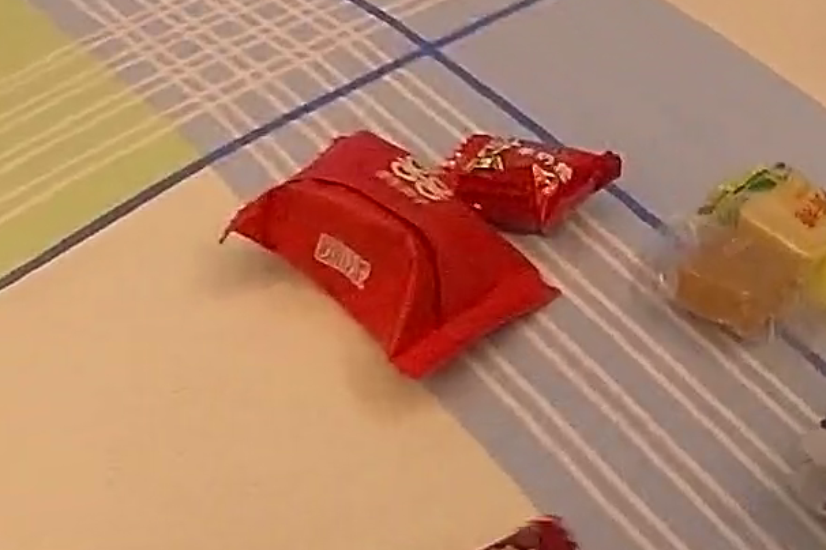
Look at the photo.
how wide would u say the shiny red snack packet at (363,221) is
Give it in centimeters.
~3.4 centimeters
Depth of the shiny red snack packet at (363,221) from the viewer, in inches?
~8.1 inches
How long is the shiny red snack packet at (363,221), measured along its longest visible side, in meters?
~0.053 meters
